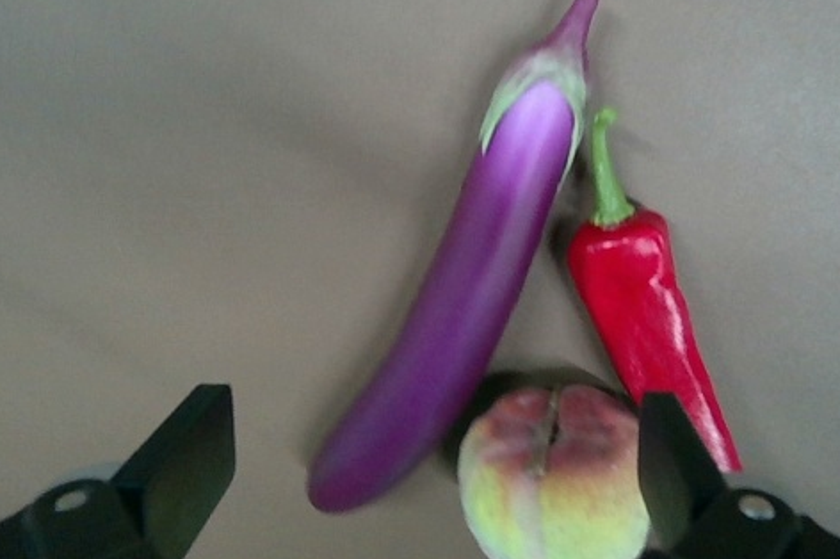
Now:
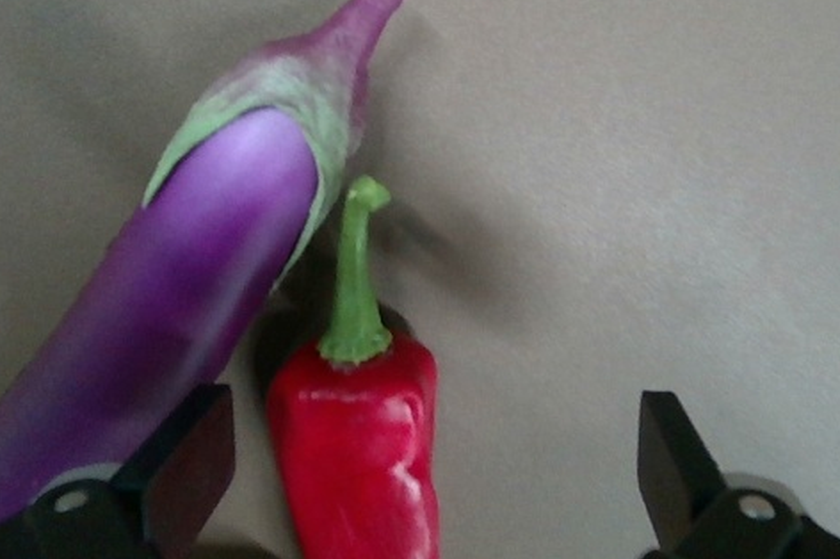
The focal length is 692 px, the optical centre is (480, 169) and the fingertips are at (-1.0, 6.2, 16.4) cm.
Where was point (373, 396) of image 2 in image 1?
[631, 239]
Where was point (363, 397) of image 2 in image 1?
[626, 241]
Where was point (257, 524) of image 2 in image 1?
[568, 349]
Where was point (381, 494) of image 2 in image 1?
[648, 298]
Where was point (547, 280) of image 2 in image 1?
[728, 158]
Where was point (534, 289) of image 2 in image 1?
[722, 166]
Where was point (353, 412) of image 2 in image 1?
[621, 251]
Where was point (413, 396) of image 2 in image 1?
[656, 235]
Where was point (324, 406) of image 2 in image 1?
[604, 251]
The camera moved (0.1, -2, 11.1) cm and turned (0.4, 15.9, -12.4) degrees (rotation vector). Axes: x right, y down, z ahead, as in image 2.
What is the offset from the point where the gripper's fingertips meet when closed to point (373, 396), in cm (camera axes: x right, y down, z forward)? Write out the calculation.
Same point in image 1: (631, 239)
Lens distortion: small
Without the rotation = (631, 239) rotated by (-0.4, -15.9, 12.4) degrees = (419, 252)
Parallax in y = 252 - 396 = -144 px
Pixels from centre = 252 - 169 = 83 px
Depth = (focal length * move down - pixels from centre * move ahead) / parallax = (692 * (-2) - 83 * 11.1) / (-144) = (-1384 - 921.3) / (-144) = -2305.3 / (-144) = 16.0 cm
Right of the camera = (x - centre x) * depth / focal length = (373 - 480) * 16.0 / 692 = -2.5 cm
Down from the camera = (y - centre y) * depth / focal length = (396 - 169) * 16.0 / 692 = 5.2 cm
Offset = (right, down, depth) - fingertips = (-2.5, 5.2, 16.0) - (-1.0, 6.2, 16.4) = (-1.5, -1.0, -0.4) cm
If I closed now, would that point be between the fingertips? maybe
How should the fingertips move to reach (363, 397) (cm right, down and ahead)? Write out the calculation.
Same point in image 1: (626, 241)
Lens distortion: small
Without the rotation = (626, 241) rotated by (-0.4, -15.9, 12.4) degrees = (414, 253)
Parallax in y = 253 - 397 = -144 px
Pixels from centre = 253 - 169 = 84 px
Depth = (focal length * move down - pixels from centre * move ahead) / parallax = (692 * (-2) - 84 * 11.1) / (-144) = (-1384 - 932.4) / (-144) = -2316.4 / (-144) = 16.1 cm
Right of the camera = (x - centre x) * depth / focal length = (363 - 480) * 16.1 / 692 = -2.7 cm
Down from the camera = (y - centre y) * depth / focal length = (397 - 169) * 16.1 / 692 = 5.3 cm
Offset = (right, down, depth) - fingertips = (-2.7, 5.3, 16.1) - (-1.0, 6.2, 16.4) = (-1.7, -0.9, -0.3) cm
If I closed now, would that point be between the fingertips? yes
